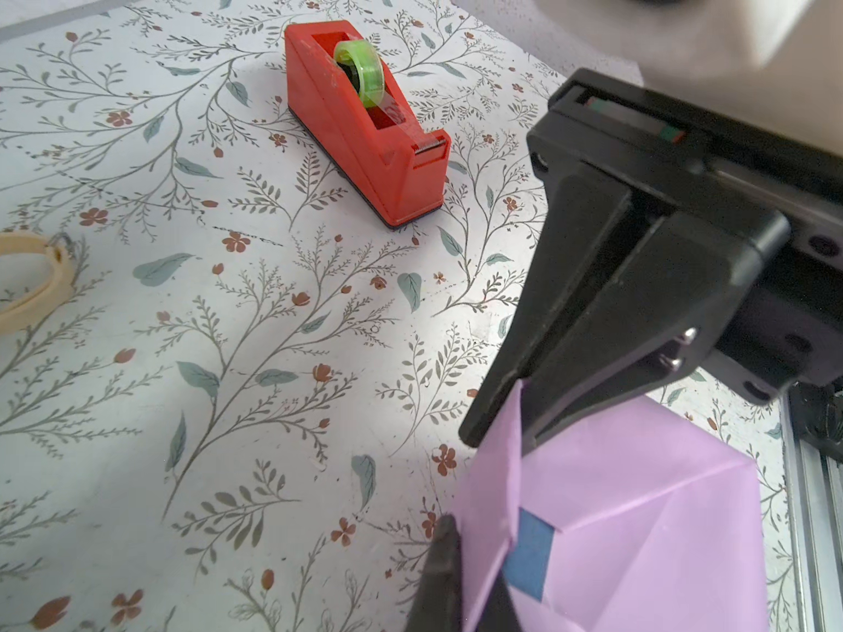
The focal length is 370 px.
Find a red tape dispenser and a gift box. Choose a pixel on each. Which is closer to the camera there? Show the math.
Red tape dispenser: at (348, 103), depth ≈ 27.1 cm
Gift box: at (615, 523), depth ≈ 10.4 cm
Compare the depths: 10.4 < 27.1
Closer: gift box
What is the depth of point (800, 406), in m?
0.355
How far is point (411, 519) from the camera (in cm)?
21.4
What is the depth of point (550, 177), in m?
0.113
